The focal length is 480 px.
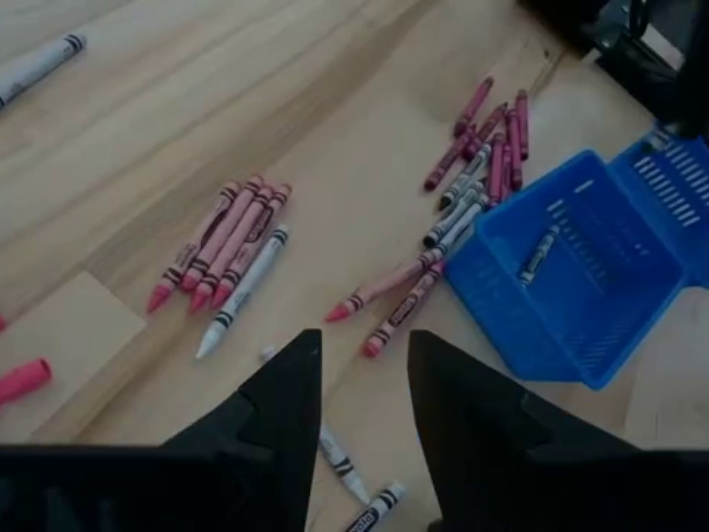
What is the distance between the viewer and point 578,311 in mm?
364

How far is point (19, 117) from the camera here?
0.800 feet

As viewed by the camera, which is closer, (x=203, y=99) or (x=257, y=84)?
(x=203, y=99)

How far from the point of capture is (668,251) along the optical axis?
348 mm

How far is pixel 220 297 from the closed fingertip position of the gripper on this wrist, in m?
0.155

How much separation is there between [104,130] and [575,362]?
0.290 m

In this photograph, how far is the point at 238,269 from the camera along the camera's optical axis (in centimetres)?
25.6

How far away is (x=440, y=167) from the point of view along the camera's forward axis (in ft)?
1.185

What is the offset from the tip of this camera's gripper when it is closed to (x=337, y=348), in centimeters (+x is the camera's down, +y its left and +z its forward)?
(2.6, 1.3, 16.0)

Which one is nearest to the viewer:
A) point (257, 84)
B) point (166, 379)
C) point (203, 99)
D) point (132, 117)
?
point (166, 379)

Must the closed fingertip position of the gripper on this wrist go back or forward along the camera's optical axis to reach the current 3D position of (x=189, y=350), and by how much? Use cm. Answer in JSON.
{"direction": "forward", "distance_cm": 12.4}

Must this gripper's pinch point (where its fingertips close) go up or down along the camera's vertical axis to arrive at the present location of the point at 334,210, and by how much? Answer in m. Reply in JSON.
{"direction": "up", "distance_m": 0.056}

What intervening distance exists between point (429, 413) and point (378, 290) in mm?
200

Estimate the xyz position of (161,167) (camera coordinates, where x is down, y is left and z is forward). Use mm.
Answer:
(-56, 111, 268)

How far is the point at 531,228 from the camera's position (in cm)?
37.8

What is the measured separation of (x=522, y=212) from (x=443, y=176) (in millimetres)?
64

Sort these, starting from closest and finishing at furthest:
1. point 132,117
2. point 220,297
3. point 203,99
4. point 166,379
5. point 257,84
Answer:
point 166,379
point 220,297
point 132,117
point 203,99
point 257,84

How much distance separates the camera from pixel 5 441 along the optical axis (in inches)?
7.34

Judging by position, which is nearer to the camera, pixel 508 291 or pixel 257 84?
pixel 508 291

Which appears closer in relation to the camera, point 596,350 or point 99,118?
point 99,118

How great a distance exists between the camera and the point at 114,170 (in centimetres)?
25.5

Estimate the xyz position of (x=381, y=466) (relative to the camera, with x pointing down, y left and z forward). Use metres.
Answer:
(0.106, -0.014, 0.253)

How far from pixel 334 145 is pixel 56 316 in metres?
0.202

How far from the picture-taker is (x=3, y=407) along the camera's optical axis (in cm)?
19.1

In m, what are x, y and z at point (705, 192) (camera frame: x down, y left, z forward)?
(-0.066, -0.317, 0.451)

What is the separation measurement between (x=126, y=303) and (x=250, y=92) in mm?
167

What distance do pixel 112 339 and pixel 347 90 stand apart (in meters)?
0.243
